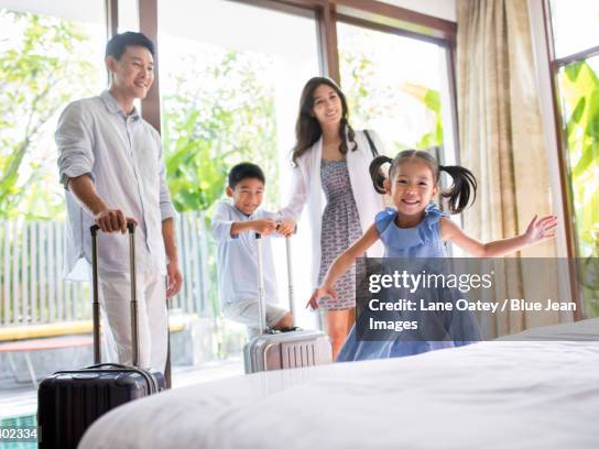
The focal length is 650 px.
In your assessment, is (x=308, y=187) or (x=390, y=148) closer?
(x=308, y=187)

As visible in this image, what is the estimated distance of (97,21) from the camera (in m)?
4.12

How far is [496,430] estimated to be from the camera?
554mm

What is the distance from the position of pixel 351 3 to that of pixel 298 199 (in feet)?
4.62

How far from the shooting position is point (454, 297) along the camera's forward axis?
2.30 meters

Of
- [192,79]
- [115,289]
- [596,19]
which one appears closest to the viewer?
[115,289]

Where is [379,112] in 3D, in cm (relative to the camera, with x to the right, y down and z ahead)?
(51, -71, 417)

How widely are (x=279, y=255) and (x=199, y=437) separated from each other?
3727 mm

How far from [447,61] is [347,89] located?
35.3 inches

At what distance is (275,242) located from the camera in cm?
428

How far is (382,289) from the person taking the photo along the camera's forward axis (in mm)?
2645

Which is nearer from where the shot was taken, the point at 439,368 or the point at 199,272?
the point at 439,368

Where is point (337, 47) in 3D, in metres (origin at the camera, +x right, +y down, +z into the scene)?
(0.22, -1.02, 3.78)

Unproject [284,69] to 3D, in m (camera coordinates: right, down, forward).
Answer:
(-0.10, -1.04, 4.38)

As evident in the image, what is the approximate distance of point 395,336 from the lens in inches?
87.5

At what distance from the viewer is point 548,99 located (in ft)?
13.8

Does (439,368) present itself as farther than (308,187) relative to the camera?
No

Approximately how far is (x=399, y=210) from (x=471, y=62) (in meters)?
2.23

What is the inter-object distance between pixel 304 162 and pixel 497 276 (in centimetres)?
180

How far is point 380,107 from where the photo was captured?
13.7ft

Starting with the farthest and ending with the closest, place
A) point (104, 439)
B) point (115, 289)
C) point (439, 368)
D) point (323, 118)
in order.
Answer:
1. point (323, 118)
2. point (115, 289)
3. point (439, 368)
4. point (104, 439)

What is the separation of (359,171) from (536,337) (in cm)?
185

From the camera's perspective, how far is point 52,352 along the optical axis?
560cm
